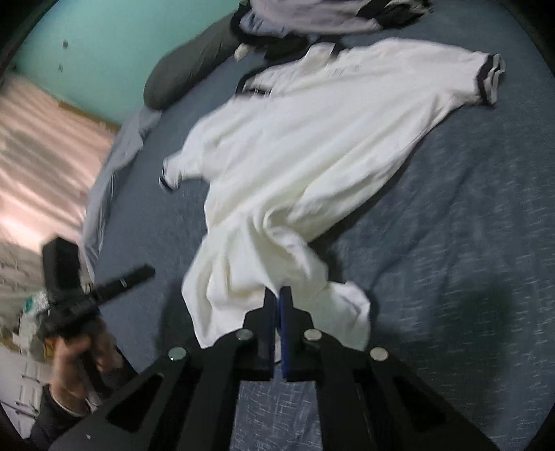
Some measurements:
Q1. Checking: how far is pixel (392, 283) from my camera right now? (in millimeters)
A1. The camera is 146 mm from pixel (392, 283).

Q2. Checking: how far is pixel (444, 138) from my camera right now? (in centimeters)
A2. Pixel (444, 138) sits about 14.5 cm away.

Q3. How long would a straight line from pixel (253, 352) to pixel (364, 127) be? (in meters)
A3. Around 0.221 m.

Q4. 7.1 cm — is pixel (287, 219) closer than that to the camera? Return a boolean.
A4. False

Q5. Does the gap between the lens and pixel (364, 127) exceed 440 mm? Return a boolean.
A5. False

